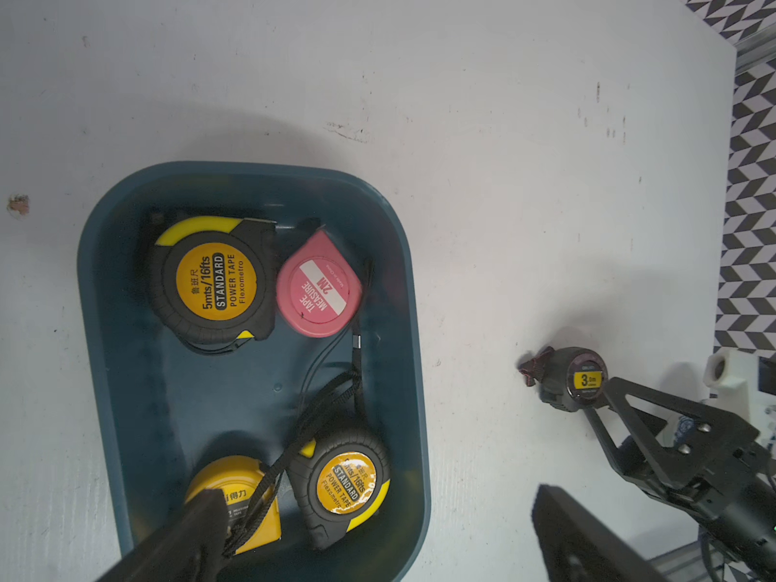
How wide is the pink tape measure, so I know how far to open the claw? The estimated width of the pink tape measure is 2.3 in.
